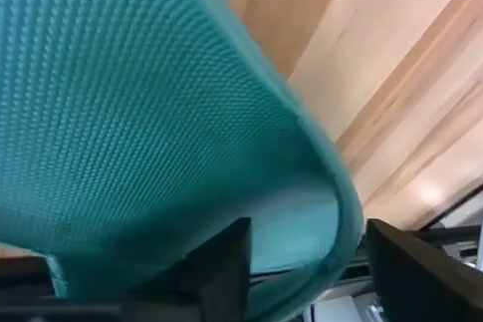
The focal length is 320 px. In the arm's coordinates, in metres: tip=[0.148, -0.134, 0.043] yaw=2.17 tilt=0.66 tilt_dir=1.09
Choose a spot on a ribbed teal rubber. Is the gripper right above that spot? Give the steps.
Ribbed teal rubber: pixel (141, 137)
Spot straight below the gripper: (285, 178)
Gap right in the picture ≈ -0.043 m
Gap up in the picture ≈ 0.027 m
Picture right, in the arm's axes = (cos(yaw), sin(yaw)) = (cos(2.17), sin(2.17)) = (-0.564, 0.826)
Picture up, in the arm's axes = (-sin(yaw), cos(yaw)) = (-0.826, -0.564)
Move = gap right × picture right + gap up × picture up = -0.043 × (-0.564, 0.826) + 0.027 × (-0.826, -0.564) = (0.002, -0.051) m
New position = tip + move = (0.148, -0.134) + (0.002, -0.051) = (0.150, -0.185) m
Distance to move = √(0.002² + (-0.051)²) = 0.051 m
Lined up (within 0.02 m)? 0.051 ≥ 0.02, so no
